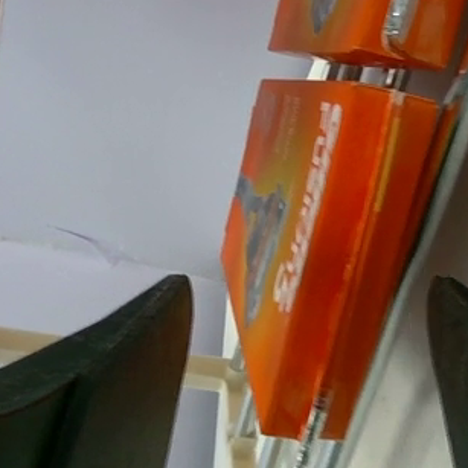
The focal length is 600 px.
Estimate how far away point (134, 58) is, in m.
0.47
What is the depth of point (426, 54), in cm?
14.6
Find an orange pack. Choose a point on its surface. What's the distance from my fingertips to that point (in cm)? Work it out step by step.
Where the fingertips would meet: pixel (299, 282), depth ≈ 14.9 cm
Orange pack: pixel (325, 208), depth ≈ 15.4 cm
Forward = object depth − fingertip depth = 15.4 − 14.9 = 0.5 cm
Right of the fingertips ≈ 0.7 cm
Down from the fingertips ≈ -1.8 cm
Straight-line distance = √(forward² + right² + down²) = √(0.5² + 0.7² + (-1.8)²) = 2.0 cm
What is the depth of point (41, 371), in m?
0.09
